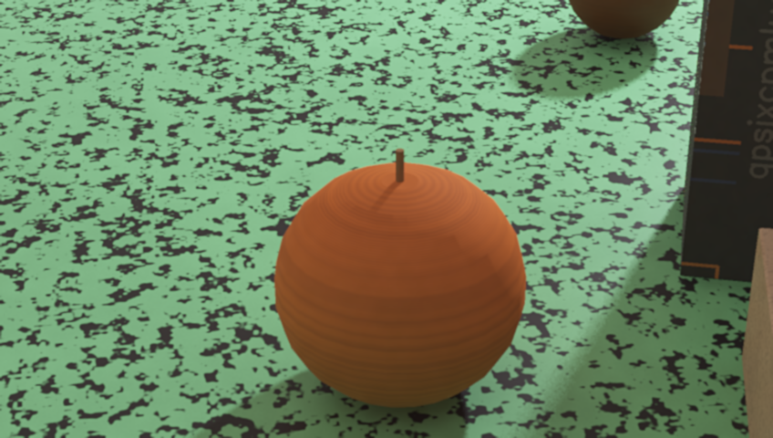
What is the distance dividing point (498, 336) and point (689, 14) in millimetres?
363

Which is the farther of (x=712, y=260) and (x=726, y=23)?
(x=712, y=260)

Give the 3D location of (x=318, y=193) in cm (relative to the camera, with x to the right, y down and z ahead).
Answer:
(-2.1, -0.8, 45.6)

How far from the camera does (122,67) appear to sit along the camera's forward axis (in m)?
0.703

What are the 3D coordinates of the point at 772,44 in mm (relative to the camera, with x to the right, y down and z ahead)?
(125, -57, 489)

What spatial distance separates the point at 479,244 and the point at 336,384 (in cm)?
6.1

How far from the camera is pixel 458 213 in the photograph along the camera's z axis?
17.32 inches

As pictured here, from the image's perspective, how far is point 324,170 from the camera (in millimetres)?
611

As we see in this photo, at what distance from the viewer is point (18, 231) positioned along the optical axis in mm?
568

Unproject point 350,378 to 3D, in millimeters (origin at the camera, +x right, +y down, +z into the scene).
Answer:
(-11, 47, 442)

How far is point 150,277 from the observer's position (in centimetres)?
53.8

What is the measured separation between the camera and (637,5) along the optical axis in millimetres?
698

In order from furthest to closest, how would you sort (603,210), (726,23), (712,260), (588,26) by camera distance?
1. (588,26)
2. (603,210)
3. (712,260)
4. (726,23)

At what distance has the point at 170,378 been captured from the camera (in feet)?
1.588

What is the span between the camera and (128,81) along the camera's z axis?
2.261 ft

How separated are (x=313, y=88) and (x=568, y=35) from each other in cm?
13.7

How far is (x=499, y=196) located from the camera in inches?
23.24

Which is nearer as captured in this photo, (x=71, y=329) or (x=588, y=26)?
(x=71, y=329)

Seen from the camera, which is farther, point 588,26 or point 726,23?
point 588,26

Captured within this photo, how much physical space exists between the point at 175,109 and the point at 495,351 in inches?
10.38

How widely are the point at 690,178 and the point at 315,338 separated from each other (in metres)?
0.155

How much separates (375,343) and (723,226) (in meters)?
0.156

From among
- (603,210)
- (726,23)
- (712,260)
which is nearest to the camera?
(726,23)
